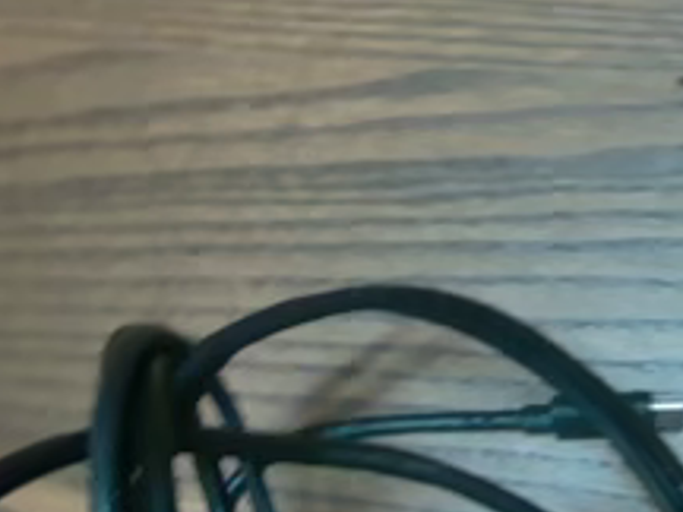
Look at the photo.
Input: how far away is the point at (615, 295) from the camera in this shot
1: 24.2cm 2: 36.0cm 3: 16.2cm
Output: 1
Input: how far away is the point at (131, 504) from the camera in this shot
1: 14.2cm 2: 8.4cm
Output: 1
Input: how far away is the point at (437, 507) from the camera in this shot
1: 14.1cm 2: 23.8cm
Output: 2
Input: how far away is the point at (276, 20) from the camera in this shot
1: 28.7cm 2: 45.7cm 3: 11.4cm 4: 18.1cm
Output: 1
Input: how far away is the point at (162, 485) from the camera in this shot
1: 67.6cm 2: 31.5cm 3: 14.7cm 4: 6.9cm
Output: 3
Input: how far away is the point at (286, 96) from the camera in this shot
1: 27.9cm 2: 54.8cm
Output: 1
